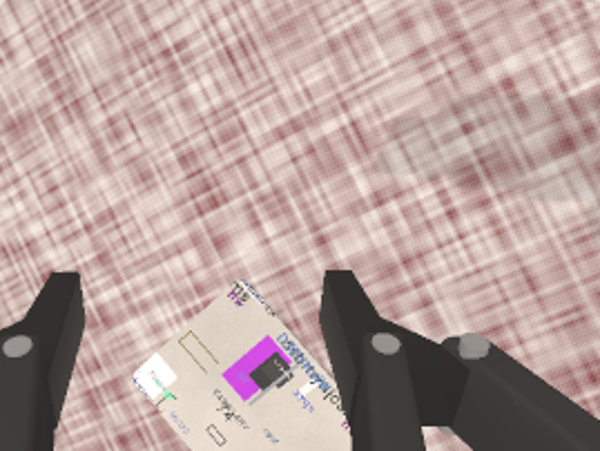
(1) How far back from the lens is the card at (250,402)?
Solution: That's 0.186 metres.
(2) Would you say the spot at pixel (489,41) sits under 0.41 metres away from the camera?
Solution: yes
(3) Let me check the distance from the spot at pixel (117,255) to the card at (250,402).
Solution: Roughly 0.067 metres.
